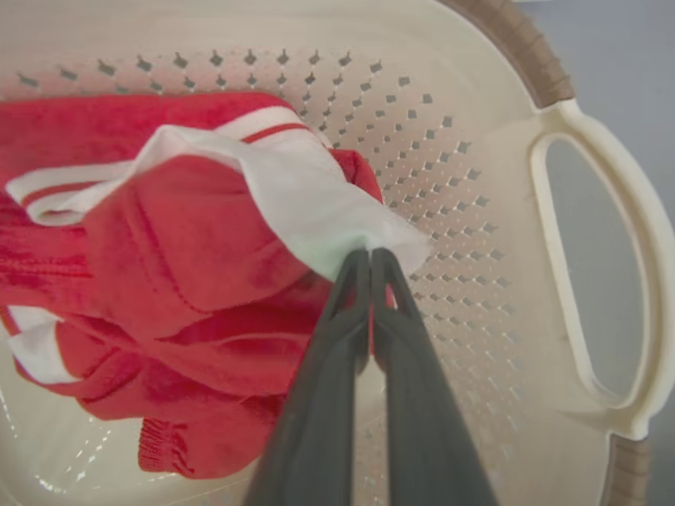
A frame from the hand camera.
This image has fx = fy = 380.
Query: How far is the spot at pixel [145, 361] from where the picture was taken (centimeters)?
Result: 16.6 cm
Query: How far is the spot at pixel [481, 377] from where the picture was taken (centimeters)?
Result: 20.4 cm
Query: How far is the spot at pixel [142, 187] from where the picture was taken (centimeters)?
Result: 14.7 cm
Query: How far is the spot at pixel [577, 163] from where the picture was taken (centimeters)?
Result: 30.4 cm
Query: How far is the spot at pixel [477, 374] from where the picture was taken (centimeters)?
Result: 20.6 cm
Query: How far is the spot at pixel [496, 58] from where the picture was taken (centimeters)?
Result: 13.2 cm
